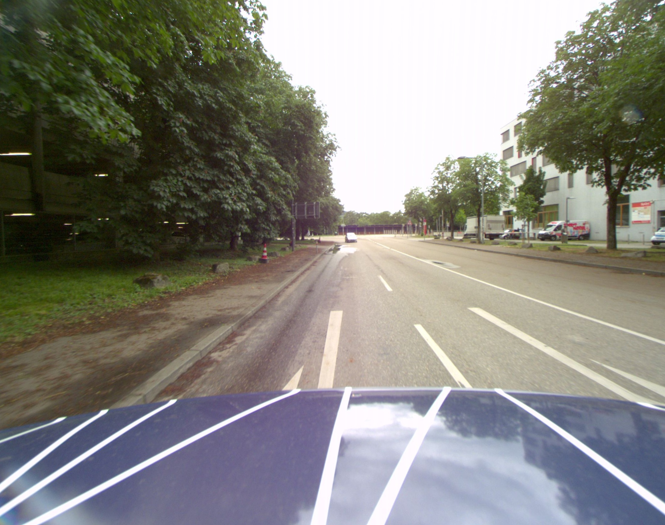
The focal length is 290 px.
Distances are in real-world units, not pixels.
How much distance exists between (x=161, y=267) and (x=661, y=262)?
65.3 ft

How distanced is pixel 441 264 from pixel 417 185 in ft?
166

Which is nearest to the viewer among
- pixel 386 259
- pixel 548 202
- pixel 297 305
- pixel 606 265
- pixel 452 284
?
pixel 297 305

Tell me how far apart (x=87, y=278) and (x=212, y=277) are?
3.20 metres

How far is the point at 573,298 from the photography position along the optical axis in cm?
718

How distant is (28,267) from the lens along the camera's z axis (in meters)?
10.9

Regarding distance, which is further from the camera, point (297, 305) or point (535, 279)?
point (535, 279)

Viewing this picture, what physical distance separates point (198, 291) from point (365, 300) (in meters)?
4.60

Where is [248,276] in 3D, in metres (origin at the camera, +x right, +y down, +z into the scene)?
(-3.10, 0.48, 11.16)

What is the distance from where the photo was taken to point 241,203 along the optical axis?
9585mm

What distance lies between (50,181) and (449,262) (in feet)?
59.5

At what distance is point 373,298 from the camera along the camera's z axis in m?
8.02

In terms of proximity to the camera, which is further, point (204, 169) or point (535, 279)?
point (535, 279)

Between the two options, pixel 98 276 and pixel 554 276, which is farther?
pixel 554 276

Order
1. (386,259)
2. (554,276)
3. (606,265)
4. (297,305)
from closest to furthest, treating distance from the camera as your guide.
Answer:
(297,305) < (554,276) < (606,265) < (386,259)

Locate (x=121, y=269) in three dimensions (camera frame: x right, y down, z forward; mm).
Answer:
(-7011, 181, 10218)

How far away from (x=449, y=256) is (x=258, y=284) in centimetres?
1392

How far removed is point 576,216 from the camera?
35.5 metres

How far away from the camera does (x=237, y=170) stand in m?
10.4

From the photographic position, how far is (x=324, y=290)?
355 inches

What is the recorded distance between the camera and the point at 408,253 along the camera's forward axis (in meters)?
22.7

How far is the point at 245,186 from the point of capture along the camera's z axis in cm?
981

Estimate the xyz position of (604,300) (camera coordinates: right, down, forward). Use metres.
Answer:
(6.63, 0.93, 6.83)
